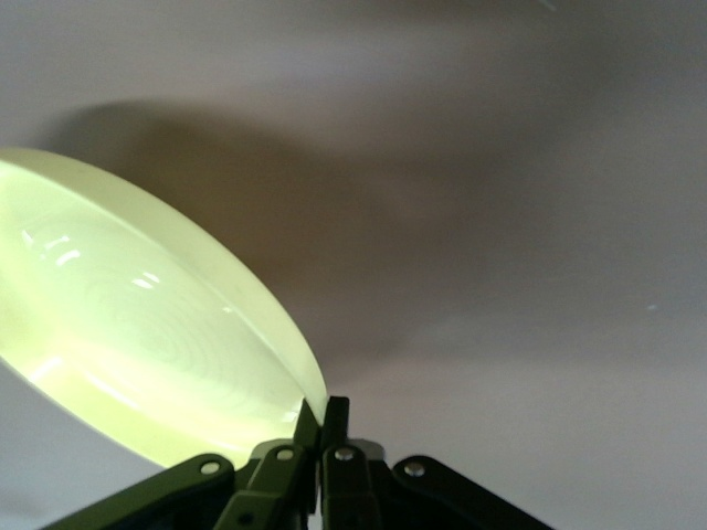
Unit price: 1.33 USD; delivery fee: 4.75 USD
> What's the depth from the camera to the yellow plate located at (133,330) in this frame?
I'd estimate 17.9 centimeters.
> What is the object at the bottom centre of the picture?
A black robotic gripper
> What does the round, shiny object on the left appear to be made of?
It appears to be made of plastic.
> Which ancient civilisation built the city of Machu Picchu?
Machu Picchu was built by the Inca civilisation.
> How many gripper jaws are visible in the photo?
Two gripper jaws are visible.
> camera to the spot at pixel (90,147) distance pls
Roughly 18.2 centimeters from the viewpoint.
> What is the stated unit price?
The stated unit price is 1.33 USD.
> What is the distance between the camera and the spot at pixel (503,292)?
Around 19.5 centimeters.
